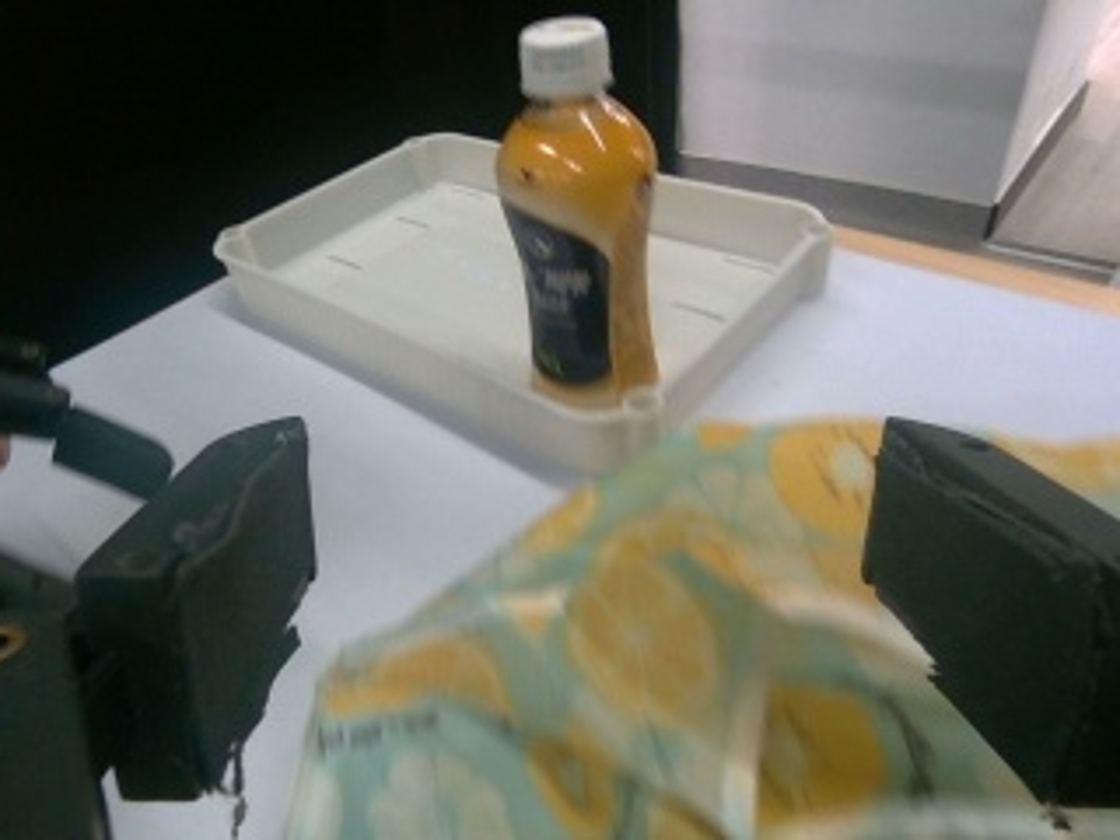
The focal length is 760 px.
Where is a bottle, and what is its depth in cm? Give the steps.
Position in the image: (579, 162)
Edge pixels: (505, 211), (649, 211)
Size in pixels = 649 − 505 = 144 px
Real size ≈ 5.4 cm
Depth = focal length × real size / size in pixels = 760 × 5.4 / 144 = 28.5 cm
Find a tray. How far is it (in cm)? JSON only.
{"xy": [372, 267], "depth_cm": 50.0}
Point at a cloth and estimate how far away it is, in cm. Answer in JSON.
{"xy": [656, 684], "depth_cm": 19.9}
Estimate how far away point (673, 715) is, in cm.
19.6
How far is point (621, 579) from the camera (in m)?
0.206
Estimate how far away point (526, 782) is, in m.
0.213
